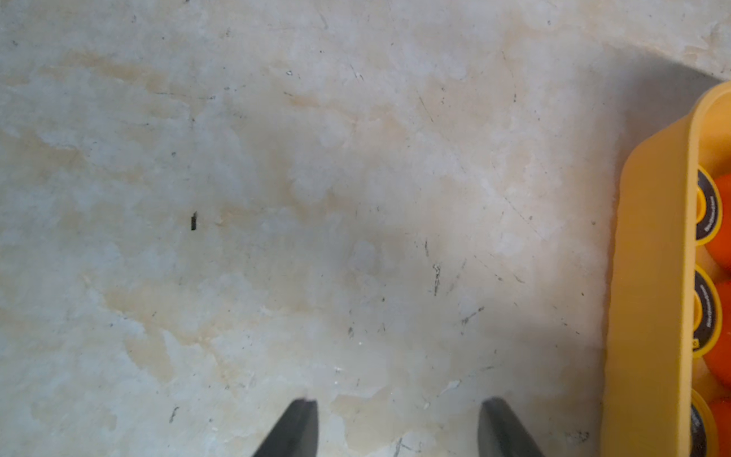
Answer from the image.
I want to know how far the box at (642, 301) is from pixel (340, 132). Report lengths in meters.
The distance separating the box at (642, 301) and pixel (340, 132) is roughly 0.189 meters.
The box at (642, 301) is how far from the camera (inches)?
The box at (642, 301) sits 7.4 inches from the camera.
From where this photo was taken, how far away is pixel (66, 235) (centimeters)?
Relative to the camera, pixel (66, 235) sits at a depth of 20.7 centimeters.
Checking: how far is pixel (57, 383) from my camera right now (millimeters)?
Pixel (57, 383) sits 198 millimeters from the camera.
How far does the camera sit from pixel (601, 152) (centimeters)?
Along the camera's viewing axis, pixel (601, 152) is 24.2 centimeters out.
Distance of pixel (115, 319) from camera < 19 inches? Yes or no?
yes
